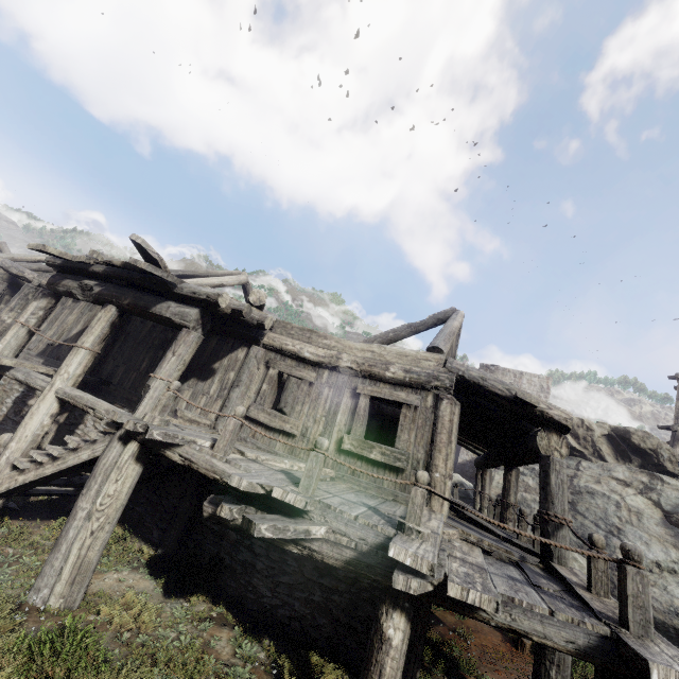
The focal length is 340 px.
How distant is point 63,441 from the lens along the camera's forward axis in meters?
8.89

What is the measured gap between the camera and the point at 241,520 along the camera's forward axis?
4.56 m

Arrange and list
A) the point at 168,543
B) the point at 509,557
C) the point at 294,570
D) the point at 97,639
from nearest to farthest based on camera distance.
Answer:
the point at 97,639 < the point at 509,557 < the point at 294,570 < the point at 168,543

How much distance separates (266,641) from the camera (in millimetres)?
5371

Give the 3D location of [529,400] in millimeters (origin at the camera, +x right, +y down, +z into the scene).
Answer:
(3501, 1122, 6242)

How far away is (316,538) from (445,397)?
12.1 feet

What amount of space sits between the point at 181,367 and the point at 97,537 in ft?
9.41

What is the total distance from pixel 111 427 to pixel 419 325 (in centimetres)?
883

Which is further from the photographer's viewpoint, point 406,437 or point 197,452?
point 406,437

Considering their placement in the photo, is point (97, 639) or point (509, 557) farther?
point (509, 557)

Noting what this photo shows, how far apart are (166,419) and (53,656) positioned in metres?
3.04

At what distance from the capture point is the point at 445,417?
660cm

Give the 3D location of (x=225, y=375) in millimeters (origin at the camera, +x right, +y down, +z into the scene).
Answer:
(-2845, 887, 8469)

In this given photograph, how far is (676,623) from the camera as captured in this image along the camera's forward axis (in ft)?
32.2

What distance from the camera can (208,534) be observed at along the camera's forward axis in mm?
6984

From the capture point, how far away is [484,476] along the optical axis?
45.0 ft

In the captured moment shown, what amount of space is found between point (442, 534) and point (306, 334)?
198 inches

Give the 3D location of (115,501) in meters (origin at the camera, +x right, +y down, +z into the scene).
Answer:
(-3.56, 2.57, 5.38)

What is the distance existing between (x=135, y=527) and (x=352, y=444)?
16.8 feet

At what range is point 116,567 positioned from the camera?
632 cm

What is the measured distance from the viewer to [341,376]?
7.70 meters

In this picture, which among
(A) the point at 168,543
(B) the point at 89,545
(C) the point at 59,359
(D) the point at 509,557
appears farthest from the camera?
(C) the point at 59,359

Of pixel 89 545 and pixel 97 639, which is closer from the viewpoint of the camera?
pixel 97 639
